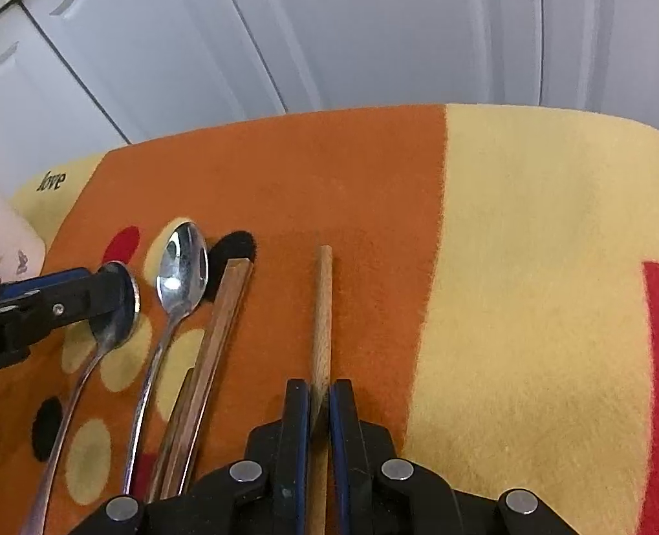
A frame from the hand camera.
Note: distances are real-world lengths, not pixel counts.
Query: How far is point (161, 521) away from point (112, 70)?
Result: The distance is about 87.7 centimetres.
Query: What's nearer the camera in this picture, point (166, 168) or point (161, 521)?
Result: Point (161, 521) is closer to the camera.
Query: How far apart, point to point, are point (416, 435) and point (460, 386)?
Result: approx 2.1 centimetres
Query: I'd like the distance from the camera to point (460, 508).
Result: About 6.9 centimetres.
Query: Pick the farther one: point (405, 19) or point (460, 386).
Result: My answer is point (405, 19).
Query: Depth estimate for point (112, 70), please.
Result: The depth is 67.4 centimetres.
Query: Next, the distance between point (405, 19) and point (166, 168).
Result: That's roughly 44.1 centimetres.
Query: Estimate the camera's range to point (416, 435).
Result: Point (416, 435) sits about 11.5 centimetres away.
